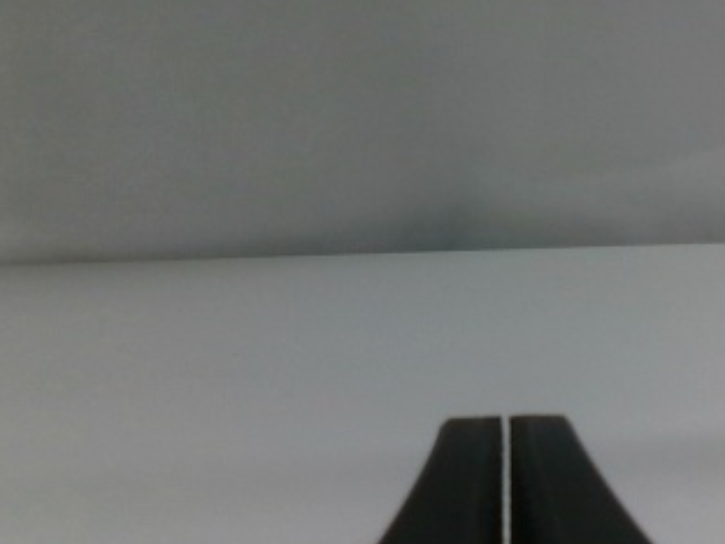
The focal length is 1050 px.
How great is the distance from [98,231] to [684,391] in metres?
0.338

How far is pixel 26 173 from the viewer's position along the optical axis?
0.594m

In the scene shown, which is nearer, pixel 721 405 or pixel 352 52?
pixel 721 405

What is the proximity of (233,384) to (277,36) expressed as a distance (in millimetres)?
189

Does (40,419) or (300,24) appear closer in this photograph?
(40,419)

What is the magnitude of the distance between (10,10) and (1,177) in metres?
0.095

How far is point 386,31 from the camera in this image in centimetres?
55.8

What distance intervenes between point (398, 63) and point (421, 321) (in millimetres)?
143

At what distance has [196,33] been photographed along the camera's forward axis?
55.8 cm

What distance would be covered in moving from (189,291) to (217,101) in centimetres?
10.4

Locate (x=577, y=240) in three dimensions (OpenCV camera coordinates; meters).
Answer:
(0.129, -0.019, 0.622)

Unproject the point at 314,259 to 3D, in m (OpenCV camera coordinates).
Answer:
(-0.027, -0.007, 0.602)

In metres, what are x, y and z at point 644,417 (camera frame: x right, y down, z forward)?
(0.121, 0.062, 0.444)

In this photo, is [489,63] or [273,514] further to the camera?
[489,63]

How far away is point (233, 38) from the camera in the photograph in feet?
1.834

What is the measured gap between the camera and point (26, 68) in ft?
1.856

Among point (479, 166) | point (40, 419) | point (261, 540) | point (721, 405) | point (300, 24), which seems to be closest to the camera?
point (261, 540)

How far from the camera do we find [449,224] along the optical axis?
61.5cm

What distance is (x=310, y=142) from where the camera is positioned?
0.588m

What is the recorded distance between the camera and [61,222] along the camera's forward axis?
0.609 metres

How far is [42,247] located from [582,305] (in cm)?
30.6

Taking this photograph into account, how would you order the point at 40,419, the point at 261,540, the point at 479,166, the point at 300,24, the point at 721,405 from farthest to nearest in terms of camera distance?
the point at 479,166
the point at 300,24
the point at 40,419
the point at 721,405
the point at 261,540

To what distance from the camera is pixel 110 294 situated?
58.2 centimetres
